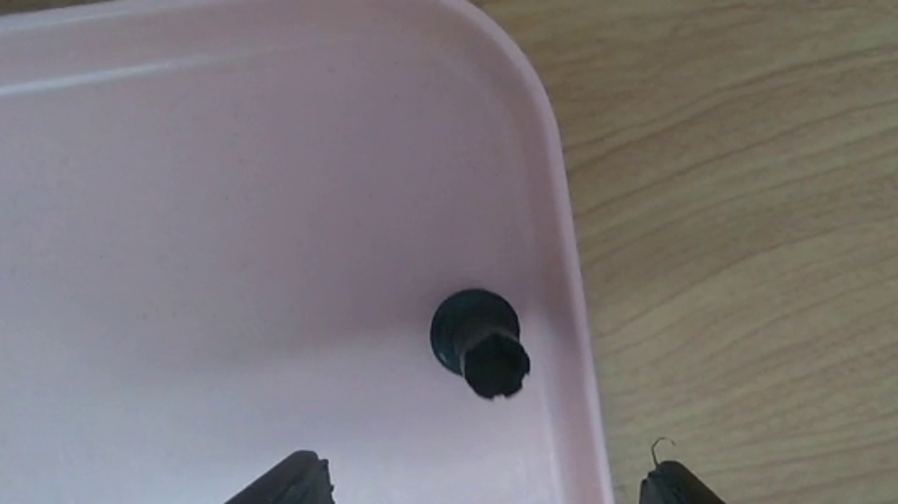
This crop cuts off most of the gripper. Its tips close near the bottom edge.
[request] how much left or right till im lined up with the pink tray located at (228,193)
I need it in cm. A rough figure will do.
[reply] 5 cm to the left.
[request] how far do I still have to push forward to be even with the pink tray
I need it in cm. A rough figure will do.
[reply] Approximately 4 cm.
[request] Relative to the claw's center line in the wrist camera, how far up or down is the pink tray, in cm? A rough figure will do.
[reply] 3 cm up.
